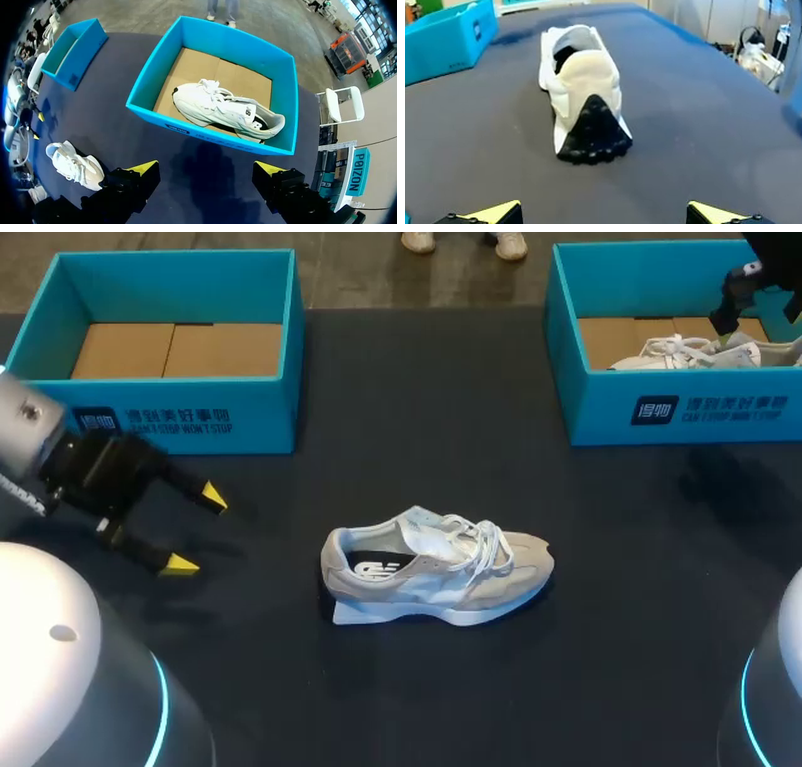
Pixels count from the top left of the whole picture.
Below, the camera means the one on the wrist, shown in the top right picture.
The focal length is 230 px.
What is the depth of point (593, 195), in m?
0.227
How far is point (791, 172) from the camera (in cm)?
22.9
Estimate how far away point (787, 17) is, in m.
1.916
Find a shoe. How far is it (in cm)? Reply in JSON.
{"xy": [581, 97], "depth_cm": 21.9}
